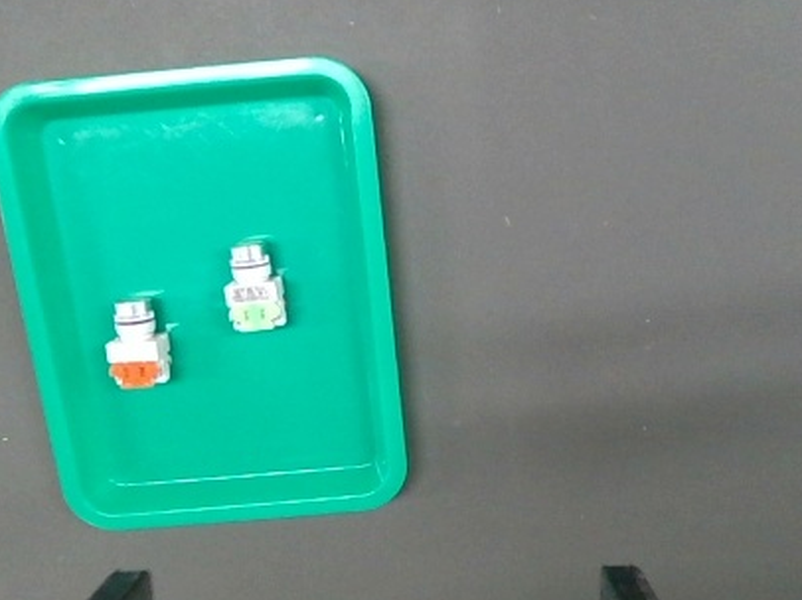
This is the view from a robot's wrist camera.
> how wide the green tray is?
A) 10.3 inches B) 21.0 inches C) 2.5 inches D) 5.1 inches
A
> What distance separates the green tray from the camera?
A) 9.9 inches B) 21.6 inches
B
